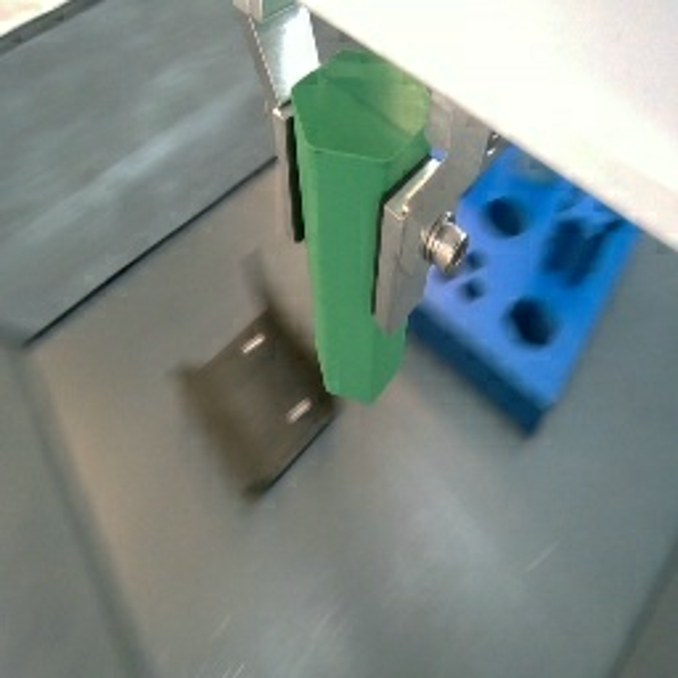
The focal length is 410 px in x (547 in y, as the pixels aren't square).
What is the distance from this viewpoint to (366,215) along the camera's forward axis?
0.120 metres

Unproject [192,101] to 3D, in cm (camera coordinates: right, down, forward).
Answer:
(-17.2, -21.9, 50.6)

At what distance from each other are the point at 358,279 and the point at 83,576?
1.067ft

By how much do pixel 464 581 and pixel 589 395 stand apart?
181mm

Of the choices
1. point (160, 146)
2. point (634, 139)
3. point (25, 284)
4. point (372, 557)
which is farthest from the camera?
point (160, 146)

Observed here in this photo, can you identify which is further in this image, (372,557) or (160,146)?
(160,146)

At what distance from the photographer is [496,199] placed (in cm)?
43.0

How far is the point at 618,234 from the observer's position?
399 mm

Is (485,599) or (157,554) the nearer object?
(485,599)

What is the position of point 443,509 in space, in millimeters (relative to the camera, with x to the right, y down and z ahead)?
(95, 109, 350)

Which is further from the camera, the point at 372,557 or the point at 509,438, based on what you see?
the point at 509,438

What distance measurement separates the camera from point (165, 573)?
343 mm

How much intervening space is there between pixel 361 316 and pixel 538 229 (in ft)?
1.104

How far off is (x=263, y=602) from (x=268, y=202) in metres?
0.347

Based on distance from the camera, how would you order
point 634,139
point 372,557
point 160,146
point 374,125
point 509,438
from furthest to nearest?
1. point 160,146
2. point 509,438
3. point 372,557
4. point 374,125
5. point 634,139

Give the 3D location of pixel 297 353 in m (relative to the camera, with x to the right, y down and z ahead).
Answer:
(-0.033, 0.011, 0.404)

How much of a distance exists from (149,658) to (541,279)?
0.412 metres

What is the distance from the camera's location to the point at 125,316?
460mm

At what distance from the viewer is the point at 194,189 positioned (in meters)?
0.511

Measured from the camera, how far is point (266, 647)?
316 mm

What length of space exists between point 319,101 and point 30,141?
46.9cm

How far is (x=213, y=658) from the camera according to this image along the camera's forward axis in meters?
0.315

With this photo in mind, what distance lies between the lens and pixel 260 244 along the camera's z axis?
492 mm
